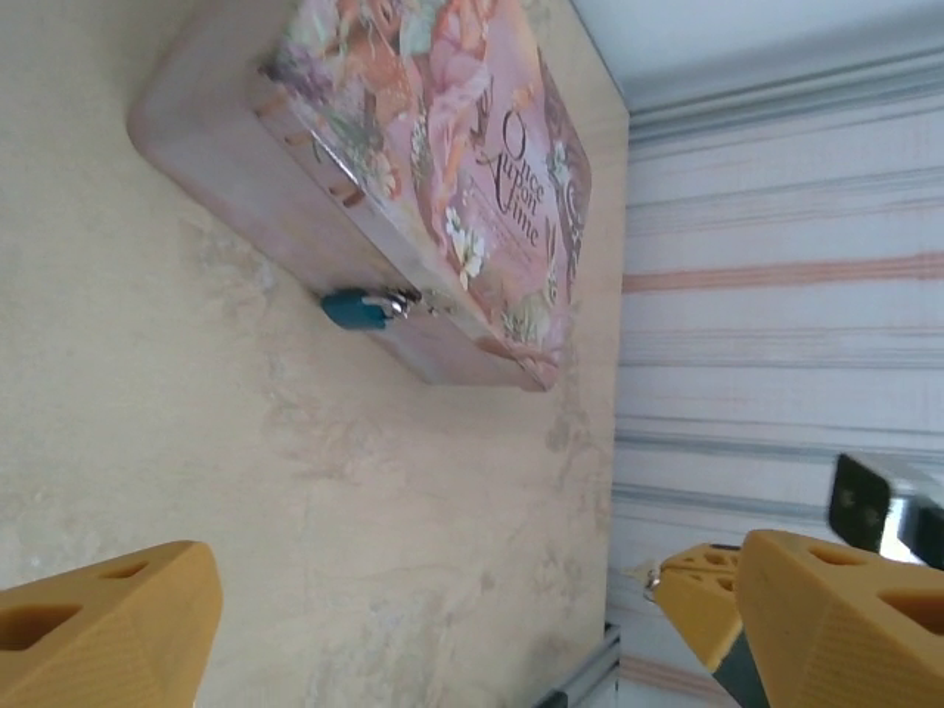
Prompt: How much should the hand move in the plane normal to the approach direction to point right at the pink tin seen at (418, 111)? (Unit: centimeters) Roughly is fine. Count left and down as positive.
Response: (2, -6)

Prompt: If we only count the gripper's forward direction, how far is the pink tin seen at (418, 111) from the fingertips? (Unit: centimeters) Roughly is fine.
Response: 18

